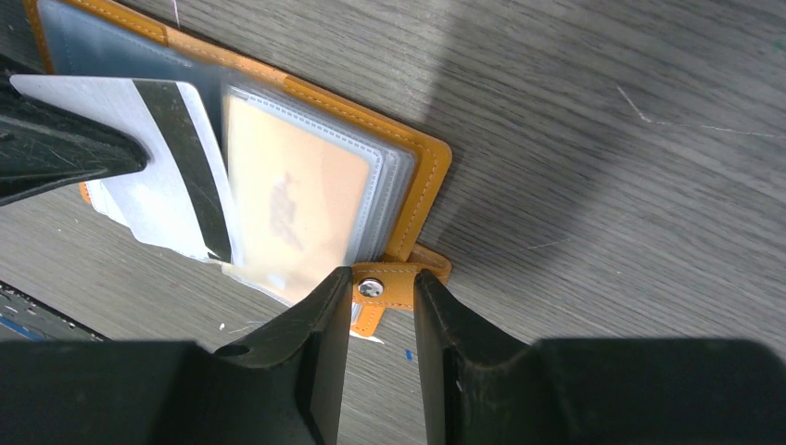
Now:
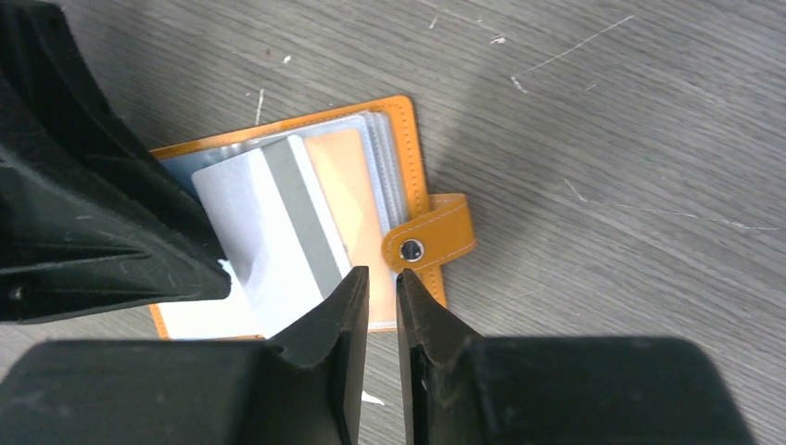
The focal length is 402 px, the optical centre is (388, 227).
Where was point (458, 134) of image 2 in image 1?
[450, 21]
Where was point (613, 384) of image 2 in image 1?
on the gripper
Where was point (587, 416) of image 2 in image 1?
on the gripper
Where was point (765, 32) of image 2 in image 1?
out of view
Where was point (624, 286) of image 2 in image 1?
[691, 241]
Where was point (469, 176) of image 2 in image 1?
[469, 87]
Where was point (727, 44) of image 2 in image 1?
out of view
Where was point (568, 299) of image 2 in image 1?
[606, 254]
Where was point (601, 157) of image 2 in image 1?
[687, 48]
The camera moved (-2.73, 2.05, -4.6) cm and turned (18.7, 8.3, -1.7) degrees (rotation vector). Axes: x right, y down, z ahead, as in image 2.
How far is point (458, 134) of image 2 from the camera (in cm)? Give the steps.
In image 1: (450, 21)
Lens distortion: small
Without the rotation = (450, 21) rotated by (-18.7, -8.3, 1.7) degrees = (391, 170)
Parallax in x = 391 − 458 = -67 px
Pixels from centre = 391 − 388 = 3 px
Depth = (focal length × move right − pixels from centre × move ahead) / parallax = (402 × (-2.73) − 3 × (-4.6)) / (-67) = (-1097.46 − (-13.8)) / (-67) = -1083.66 / (-67) = 16.2 cm
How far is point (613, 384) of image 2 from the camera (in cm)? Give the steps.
In image 1: it moves with the camera, so can't triangulate
Depth ≈ 3.1 cm
